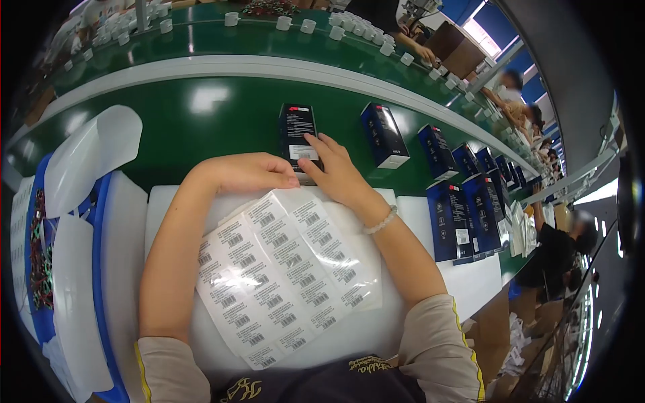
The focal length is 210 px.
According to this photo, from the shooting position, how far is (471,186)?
0.363m

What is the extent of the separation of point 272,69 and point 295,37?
1.273ft

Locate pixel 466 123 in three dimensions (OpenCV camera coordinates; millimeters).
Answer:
(757, -411, 793)

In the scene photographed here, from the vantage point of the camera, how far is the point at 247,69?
1.506ft

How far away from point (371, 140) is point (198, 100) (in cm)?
110.8

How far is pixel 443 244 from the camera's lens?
356 millimetres

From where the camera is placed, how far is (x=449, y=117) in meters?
0.751

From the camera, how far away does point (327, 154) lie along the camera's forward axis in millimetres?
329

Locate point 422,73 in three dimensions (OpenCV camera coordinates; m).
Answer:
(0.581, -0.728, 0.878)

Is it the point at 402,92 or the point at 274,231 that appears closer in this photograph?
the point at 274,231

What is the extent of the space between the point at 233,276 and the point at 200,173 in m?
0.137

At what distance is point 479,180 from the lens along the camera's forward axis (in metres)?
0.346

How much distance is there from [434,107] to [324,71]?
523 mm

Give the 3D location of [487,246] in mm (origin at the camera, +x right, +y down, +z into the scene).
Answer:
(363, 90, 326)

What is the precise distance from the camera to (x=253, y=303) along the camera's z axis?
23.8 cm

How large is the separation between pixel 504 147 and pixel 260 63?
5.024 ft

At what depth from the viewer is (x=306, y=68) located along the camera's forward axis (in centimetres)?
50.4

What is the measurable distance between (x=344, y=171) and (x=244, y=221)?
164 millimetres

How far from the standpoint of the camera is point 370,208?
0.292 m
